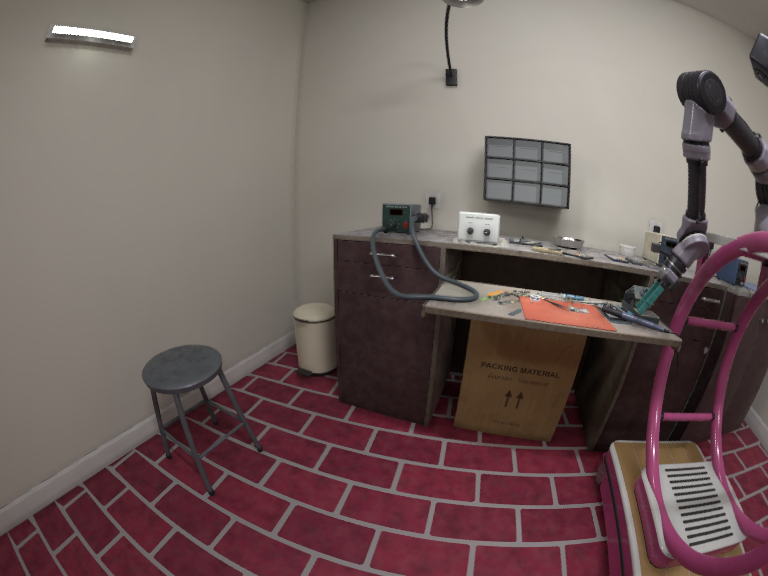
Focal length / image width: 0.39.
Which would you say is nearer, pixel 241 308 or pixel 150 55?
pixel 150 55

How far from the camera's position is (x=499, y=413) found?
1.158 m

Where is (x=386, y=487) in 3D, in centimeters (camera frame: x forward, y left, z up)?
(93.2, -0.9, -73.0)

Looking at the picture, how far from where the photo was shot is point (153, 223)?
97.4 centimetres

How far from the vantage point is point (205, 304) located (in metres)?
1.301

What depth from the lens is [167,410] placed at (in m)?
1.076

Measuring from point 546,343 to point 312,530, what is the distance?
41.86 inches

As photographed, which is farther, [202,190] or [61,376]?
[202,190]

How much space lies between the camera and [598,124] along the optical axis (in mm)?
1065

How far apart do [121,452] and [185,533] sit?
0.540 meters

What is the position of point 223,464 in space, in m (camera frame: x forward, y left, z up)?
(0.944, 0.647, -0.711)

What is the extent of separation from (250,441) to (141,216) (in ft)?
3.456

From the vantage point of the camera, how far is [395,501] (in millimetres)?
869

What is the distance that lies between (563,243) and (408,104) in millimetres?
1065

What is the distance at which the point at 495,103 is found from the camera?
49.01 inches

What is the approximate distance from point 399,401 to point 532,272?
0.905m

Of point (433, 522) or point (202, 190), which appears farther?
point (202, 190)

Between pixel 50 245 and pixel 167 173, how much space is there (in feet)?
1.936

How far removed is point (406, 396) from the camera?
126.7cm

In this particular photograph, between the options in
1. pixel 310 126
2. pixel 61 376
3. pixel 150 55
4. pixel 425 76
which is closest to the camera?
pixel 61 376

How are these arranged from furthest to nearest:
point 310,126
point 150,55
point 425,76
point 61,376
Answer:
point 310,126, point 425,76, point 150,55, point 61,376

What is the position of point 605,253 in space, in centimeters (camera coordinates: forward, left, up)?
(107.4, -98.2, 15.3)

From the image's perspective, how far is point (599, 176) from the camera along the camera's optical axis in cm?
114.0
